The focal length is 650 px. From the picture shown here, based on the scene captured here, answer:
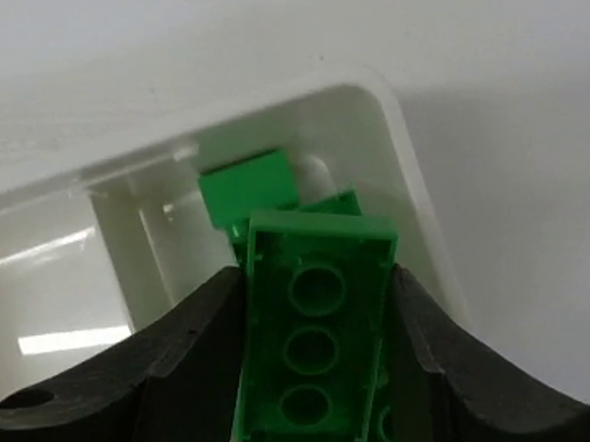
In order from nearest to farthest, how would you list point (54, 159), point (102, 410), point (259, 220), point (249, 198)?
1. point (102, 410)
2. point (259, 220)
3. point (54, 159)
4. point (249, 198)

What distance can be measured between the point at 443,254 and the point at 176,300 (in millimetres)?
122

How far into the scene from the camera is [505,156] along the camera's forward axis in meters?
0.261

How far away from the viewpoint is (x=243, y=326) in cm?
13.9

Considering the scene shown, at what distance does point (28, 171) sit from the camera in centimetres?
16.9

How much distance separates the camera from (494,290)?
26.0 centimetres

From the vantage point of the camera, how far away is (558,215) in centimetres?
26.1

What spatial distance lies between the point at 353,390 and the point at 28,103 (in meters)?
0.183

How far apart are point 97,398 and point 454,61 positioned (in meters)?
0.223

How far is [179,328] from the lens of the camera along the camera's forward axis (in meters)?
0.105

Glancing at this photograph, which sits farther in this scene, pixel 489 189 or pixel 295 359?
pixel 489 189

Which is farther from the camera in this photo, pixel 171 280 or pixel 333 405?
pixel 171 280

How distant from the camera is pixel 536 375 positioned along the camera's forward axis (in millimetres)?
259

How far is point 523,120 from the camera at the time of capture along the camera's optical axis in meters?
0.261

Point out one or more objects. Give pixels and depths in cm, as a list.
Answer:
- dark green lego [312, 360]: 14.5 cm

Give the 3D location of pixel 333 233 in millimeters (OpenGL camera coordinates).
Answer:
(8, -2, -134)

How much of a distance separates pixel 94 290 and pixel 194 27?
0.112 m

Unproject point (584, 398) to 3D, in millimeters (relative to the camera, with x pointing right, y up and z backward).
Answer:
(119, -73, -259)
